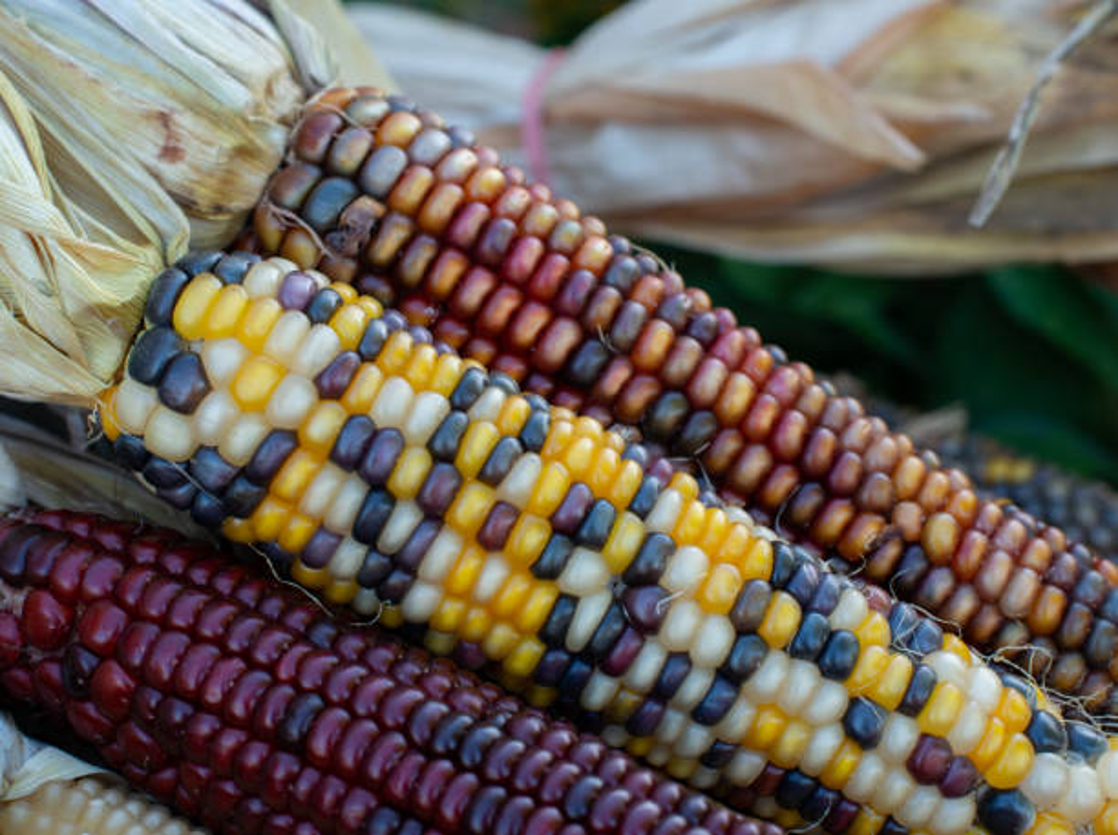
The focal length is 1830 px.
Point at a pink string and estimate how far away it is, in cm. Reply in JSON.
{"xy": [536, 117], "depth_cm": 45.2}
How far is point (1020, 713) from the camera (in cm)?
30.2
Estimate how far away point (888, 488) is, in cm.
31.9
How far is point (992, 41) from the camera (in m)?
0.42
